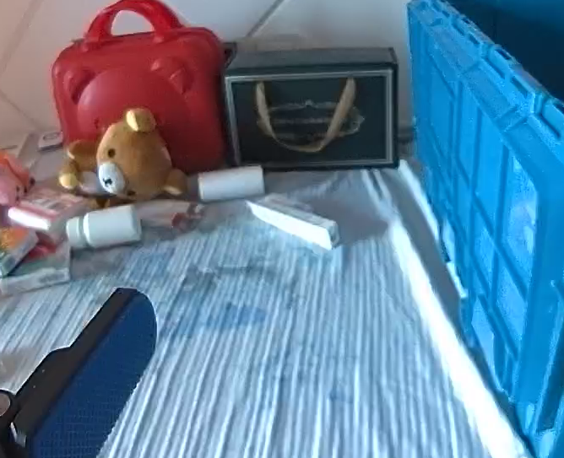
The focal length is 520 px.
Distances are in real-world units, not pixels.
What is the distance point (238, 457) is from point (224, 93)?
55.8 centimetres

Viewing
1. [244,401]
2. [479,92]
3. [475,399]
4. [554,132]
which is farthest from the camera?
[244,401]

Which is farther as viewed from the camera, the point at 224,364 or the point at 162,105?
the point at 162,105

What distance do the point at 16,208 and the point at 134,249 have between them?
20.9 centimetres

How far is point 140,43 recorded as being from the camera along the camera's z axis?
30.27 inches

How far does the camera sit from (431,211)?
2.170 feet

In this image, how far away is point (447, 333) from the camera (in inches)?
19.91

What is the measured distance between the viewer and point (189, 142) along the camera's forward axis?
0.83m

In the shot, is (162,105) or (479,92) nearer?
(479,92)

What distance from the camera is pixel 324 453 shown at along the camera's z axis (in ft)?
1.39

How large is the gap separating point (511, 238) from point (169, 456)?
1.134ft

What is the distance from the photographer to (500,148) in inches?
10.69

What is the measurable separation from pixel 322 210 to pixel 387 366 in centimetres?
30.4

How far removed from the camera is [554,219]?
0.701 feet

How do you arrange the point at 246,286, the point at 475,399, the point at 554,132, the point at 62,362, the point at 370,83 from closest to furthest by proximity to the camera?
the point at 62,362, the point at 554,132, the point at 475,399, the point at 246,286, the point at 370,83

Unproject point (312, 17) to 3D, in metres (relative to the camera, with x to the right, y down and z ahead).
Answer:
(0.053, -0.405, 0.945)

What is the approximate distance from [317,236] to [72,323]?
329 mm

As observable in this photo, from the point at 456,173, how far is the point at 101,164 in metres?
0.53

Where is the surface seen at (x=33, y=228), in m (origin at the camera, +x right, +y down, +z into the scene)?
(-0.361, 0.012, 0.696)

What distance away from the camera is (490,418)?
0.41 m

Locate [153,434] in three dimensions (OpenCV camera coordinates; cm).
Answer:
(-12.5, 19.5, 45.4)

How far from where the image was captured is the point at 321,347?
531 mm

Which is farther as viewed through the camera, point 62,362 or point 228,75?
point 228,75
